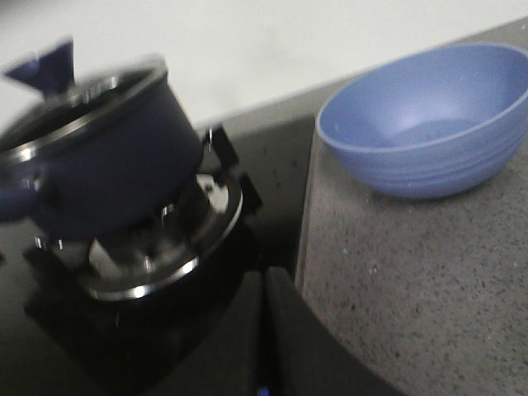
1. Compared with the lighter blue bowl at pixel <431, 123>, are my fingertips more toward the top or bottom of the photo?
bottom
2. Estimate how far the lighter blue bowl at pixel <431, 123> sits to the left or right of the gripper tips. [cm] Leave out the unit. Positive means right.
14.5
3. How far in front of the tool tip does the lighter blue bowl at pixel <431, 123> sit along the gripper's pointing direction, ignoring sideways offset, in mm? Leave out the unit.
248
